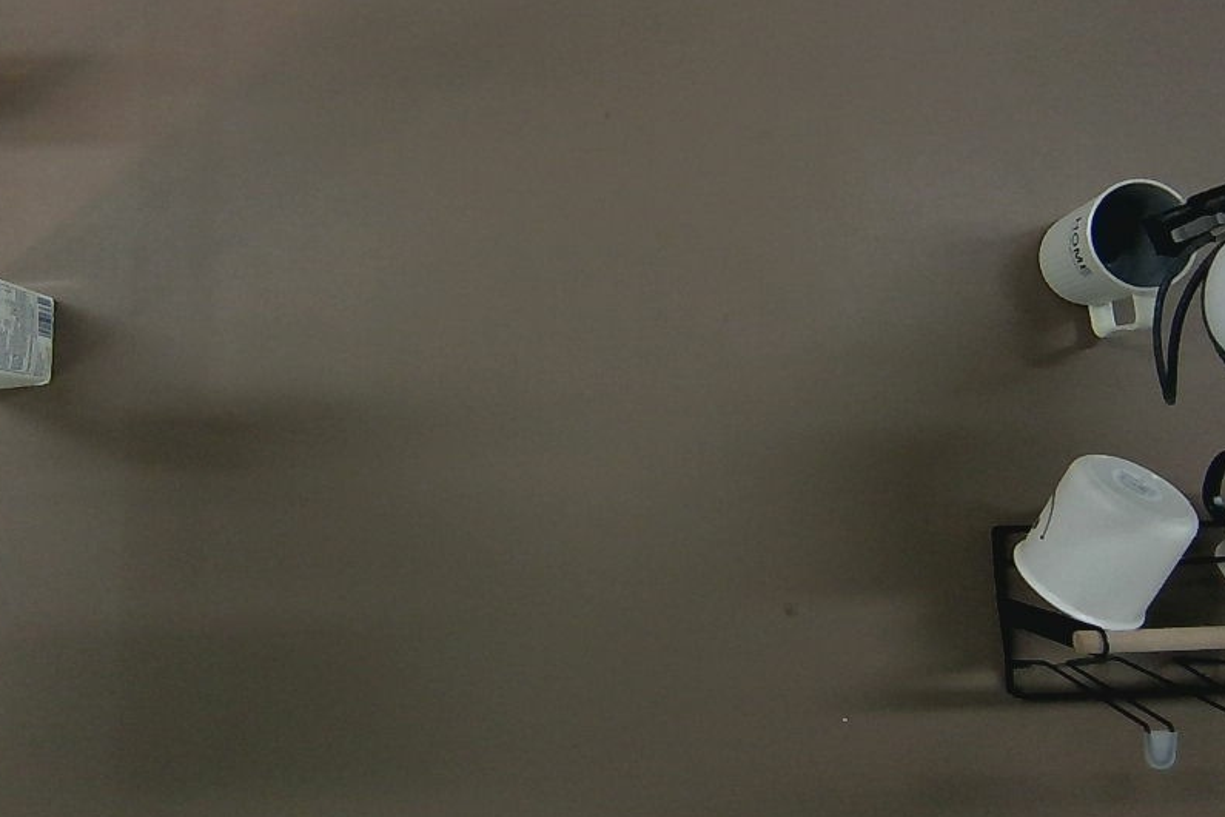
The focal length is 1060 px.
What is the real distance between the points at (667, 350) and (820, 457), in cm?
14.9
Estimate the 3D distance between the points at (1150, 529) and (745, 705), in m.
0.32
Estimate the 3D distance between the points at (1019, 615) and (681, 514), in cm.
27.0
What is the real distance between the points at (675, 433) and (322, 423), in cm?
28.5
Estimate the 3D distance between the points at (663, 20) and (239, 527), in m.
0.54
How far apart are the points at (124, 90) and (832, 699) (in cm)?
75.9
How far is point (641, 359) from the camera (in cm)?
85.0
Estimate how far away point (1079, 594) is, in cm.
70.8
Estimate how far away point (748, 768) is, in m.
0.82
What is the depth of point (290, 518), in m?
0.84
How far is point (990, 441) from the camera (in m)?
0.85
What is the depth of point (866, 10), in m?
0.88
